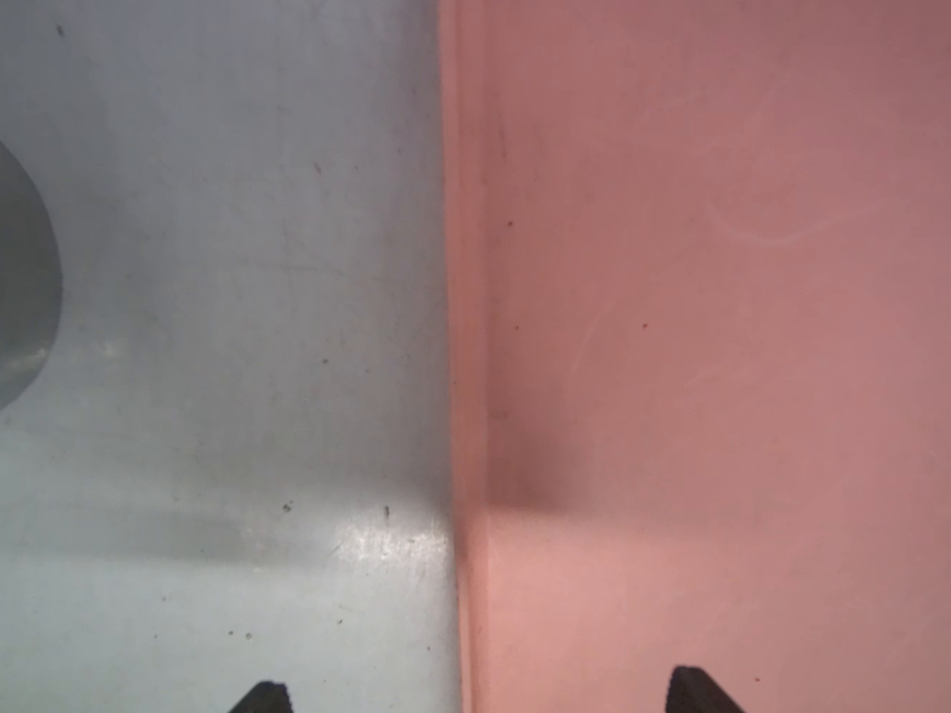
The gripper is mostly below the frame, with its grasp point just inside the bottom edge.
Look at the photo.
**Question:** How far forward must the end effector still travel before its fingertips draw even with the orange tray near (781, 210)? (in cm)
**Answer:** approximately 5.5 cm

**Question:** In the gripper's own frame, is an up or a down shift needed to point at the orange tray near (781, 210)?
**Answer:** up

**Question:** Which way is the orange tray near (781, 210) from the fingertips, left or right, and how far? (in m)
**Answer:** 0.077 m right

